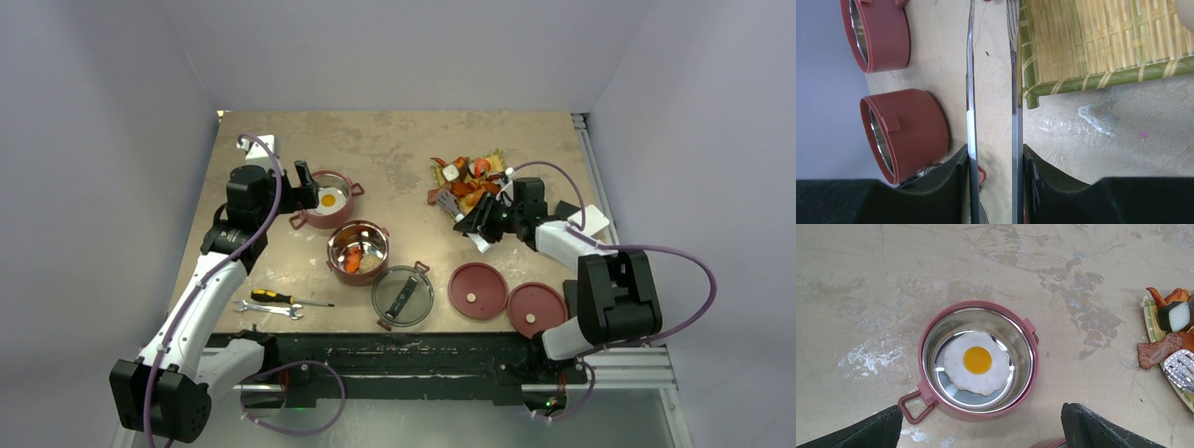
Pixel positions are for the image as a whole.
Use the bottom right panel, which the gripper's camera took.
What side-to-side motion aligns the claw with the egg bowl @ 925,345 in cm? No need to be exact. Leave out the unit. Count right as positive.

-8

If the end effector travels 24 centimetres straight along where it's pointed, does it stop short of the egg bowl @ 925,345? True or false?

false

